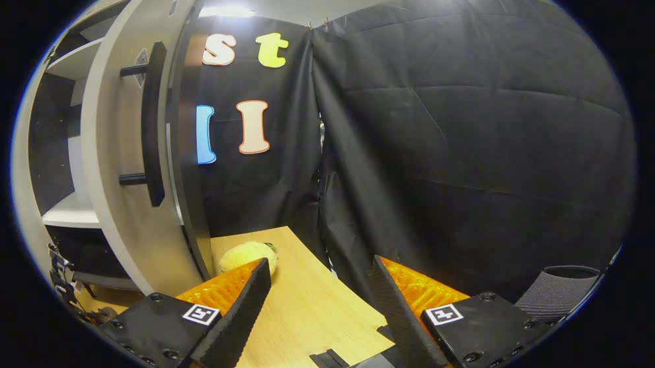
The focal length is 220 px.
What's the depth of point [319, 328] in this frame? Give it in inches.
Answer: 14.9 inches
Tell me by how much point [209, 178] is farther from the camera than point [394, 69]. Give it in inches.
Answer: 7.4 inches
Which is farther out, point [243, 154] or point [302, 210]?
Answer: point [302, 210]
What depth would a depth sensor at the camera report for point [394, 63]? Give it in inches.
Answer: 24.8 inches
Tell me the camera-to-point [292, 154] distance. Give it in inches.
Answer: 42.8 inches
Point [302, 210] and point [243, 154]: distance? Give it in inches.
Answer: 18.5 inches
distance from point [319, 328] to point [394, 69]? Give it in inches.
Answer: 37.1 inches
